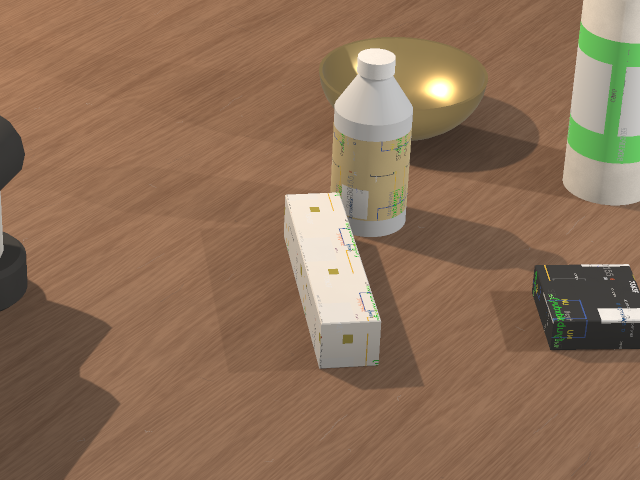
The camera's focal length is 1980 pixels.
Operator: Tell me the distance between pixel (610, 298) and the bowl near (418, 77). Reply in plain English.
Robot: The actual distance between pixel (610, 298) and the bowl near (418, 77) is close to 0.40 m.
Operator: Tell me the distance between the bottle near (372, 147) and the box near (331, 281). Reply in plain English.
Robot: The actual distance between the bottle near (372, 147) and the box near (331, 281) is close to 0.14 m.
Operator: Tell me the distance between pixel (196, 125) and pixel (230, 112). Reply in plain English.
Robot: The actual distance between pixel (196, 125) and pixel (230, 112) is close to 0.04 m.
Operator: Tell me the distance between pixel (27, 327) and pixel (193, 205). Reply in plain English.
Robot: The actual distance between pixel (27, 327) and pixel (193, 205) is close to 0.22 m.
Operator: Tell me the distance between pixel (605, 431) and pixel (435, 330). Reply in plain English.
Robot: The actual distance between pixel (605, 431) and pixel (435, 330) is close to 0.17 m.
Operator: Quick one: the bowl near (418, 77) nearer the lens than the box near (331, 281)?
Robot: no
